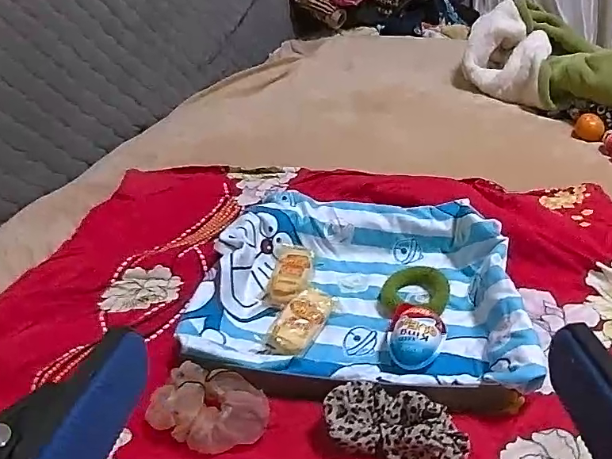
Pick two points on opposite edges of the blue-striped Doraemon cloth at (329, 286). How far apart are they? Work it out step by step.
Physical size ~ 32.2 cm
Edges: (203, 280), (520, 296)
Size in pixels = sqrt((520 - 203)**2 + (296 - 280)**2) = 317 px
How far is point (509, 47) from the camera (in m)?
1.196
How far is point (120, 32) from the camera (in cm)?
98.9
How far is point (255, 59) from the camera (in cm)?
157.8
